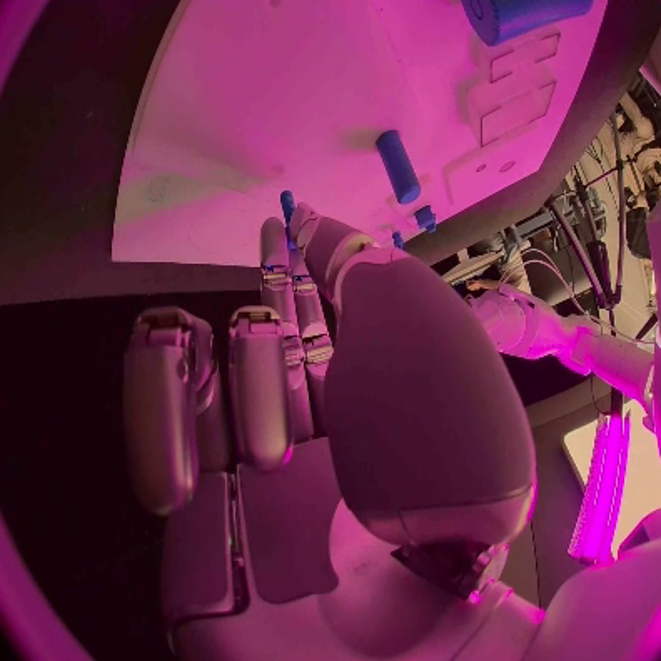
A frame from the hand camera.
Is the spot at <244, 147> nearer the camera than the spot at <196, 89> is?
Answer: Nope
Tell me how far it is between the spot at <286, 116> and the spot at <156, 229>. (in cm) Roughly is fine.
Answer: Around 12 cm
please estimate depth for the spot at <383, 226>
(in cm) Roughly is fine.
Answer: Around 28 cm
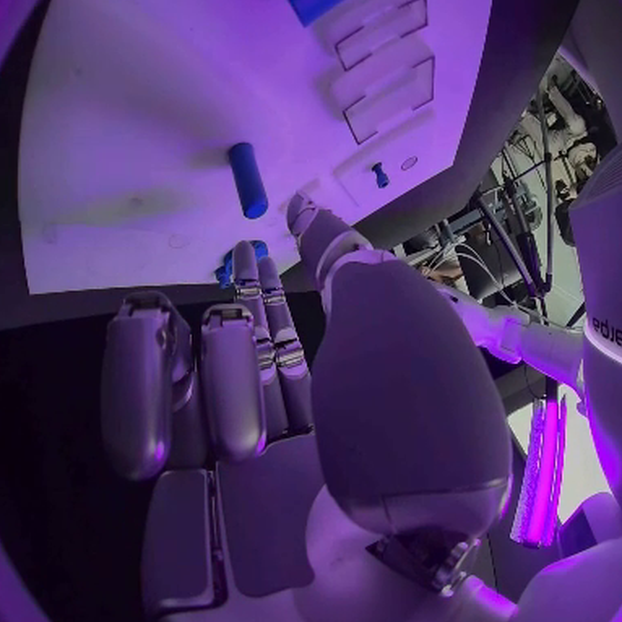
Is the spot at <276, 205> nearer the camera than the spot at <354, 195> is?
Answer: Yep
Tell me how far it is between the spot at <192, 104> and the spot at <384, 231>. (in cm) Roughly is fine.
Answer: Around 46 cm
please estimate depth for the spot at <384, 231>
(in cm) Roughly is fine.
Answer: Around 48 cm
